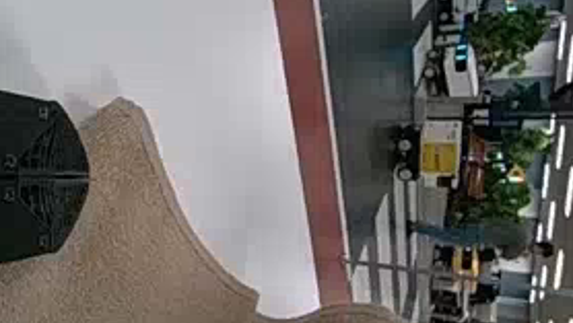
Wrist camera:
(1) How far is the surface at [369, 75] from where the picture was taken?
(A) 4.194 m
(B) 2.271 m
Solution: A
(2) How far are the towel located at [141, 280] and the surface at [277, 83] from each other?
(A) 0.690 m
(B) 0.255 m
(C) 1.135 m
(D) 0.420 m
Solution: B
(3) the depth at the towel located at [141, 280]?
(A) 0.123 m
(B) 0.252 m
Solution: B
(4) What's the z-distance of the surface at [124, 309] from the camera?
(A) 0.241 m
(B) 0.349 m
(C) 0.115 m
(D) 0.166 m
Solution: A
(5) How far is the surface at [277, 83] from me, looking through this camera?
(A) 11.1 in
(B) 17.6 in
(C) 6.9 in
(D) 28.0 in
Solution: B
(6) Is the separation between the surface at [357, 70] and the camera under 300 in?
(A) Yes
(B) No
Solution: A
